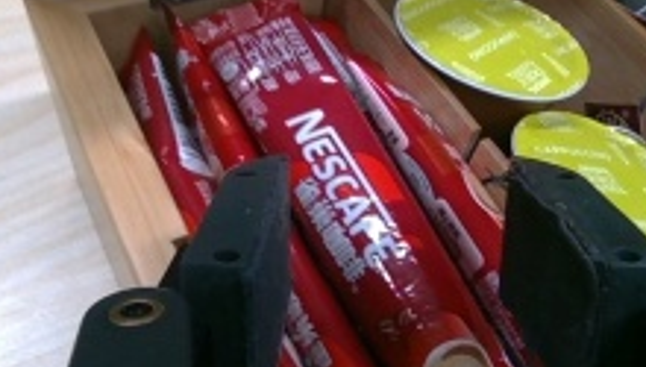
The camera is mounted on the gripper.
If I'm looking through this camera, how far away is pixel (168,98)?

150 mm.

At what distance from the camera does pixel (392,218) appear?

120 mm.

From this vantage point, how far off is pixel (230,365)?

76 mm.

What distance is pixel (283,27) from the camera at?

151 mm.

